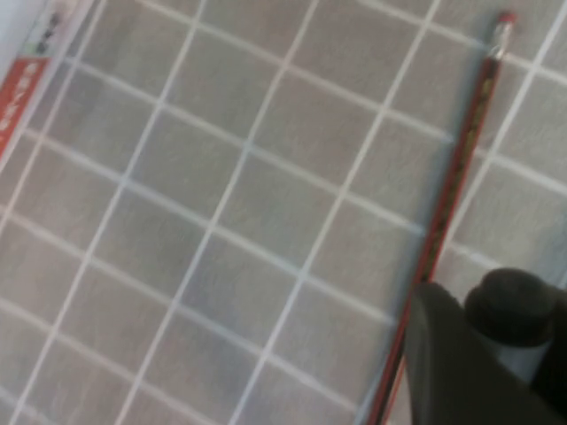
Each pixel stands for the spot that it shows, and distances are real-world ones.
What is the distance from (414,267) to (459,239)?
2.2 cm

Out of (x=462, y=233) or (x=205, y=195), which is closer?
(x=462, y=233)

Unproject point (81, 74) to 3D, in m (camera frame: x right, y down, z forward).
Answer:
(-0.095, -0.070, 0.262)

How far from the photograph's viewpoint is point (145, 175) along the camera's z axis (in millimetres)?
255

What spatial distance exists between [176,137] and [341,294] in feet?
0.346

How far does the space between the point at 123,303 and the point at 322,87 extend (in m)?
0.138

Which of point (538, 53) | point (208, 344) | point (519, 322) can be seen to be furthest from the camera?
point (208, 344)

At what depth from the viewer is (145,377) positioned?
0.254m

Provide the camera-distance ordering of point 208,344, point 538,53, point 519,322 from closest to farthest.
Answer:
point 519,322 < point 538,53 < point 208,344

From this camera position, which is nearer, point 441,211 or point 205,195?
point 441,211

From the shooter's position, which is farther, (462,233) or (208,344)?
(208,344)

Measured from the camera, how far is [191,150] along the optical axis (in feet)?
0.822

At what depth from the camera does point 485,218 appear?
0.225 meters

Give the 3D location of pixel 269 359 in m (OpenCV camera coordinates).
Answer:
(-0.003, 0.064, 0.242)

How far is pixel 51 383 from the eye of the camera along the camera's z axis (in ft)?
0.864

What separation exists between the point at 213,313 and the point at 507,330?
0.169 m

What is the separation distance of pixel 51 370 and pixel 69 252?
0.058m

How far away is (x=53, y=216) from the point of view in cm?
26.4

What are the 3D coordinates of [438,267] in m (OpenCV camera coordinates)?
(0.069, 0.021, 0.228)

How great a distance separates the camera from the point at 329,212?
23.7cm

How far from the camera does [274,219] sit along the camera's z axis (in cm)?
24.2

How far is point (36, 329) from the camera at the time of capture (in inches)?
10.44

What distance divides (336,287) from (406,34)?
114 millimetres
